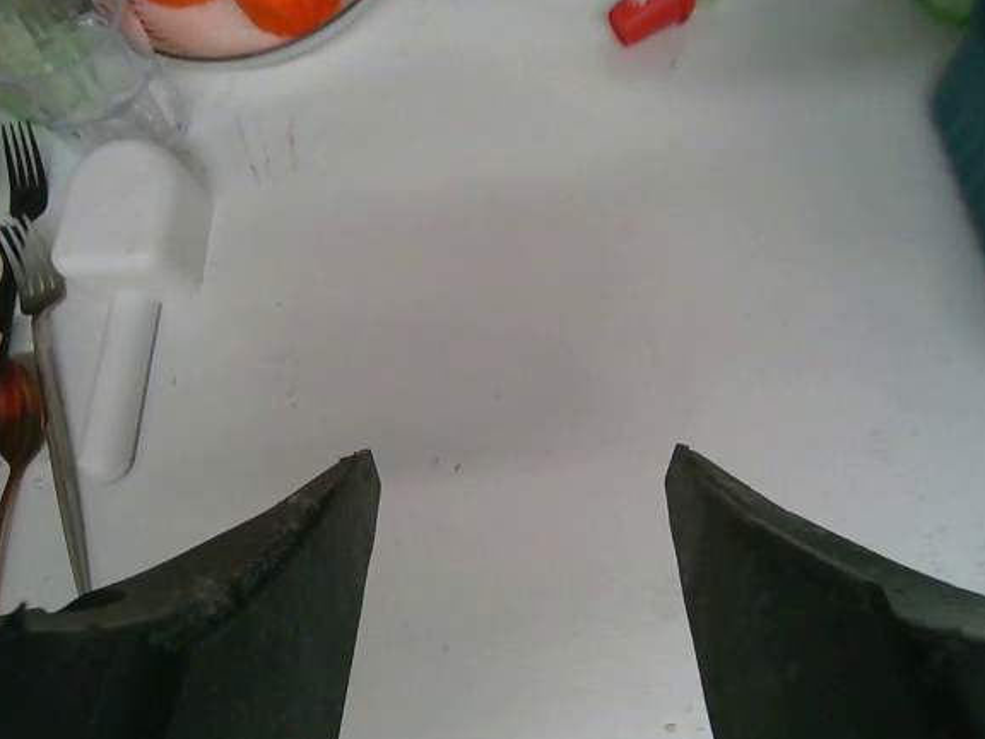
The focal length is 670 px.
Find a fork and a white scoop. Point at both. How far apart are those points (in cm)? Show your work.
Fork: at (41, 286), depth ≈ 38.1 cm
White scoop: at (137, 212), depth ≈ 34.7 cm
Offset in the image plane ≈ 8.1 cm
Depth offset = 38.1 − 34.7 = 3.4 cm
Distance = √(offset in the image plane² + depth offset²) = √(8.1² + 3.4²) = 8.8 cm
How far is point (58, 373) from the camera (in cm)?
36.7
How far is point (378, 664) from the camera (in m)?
0.30
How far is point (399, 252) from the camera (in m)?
0.37
